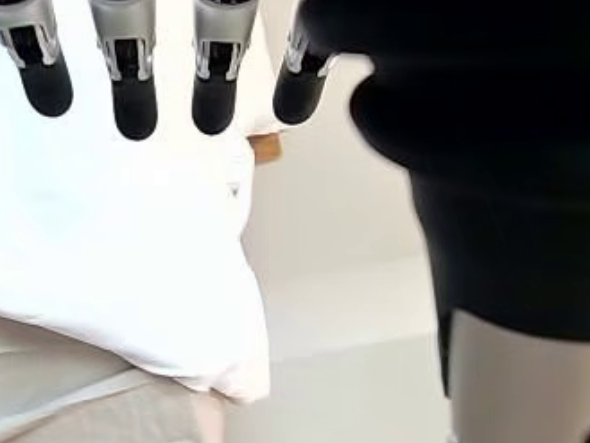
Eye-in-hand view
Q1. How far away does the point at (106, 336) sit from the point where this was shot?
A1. The camera sees the point at (106, 336) at a depth of 547 millimetres.

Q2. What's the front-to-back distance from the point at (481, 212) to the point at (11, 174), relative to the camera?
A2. How much farther the point at (11, 174) is than the point at (481, 212) from the camera: 440 millimetres.

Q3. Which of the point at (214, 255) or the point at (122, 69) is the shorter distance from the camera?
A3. In the depth comparison of the point at (214, 255) and the point at (122, 69), the closer one is the point at (122, 69).

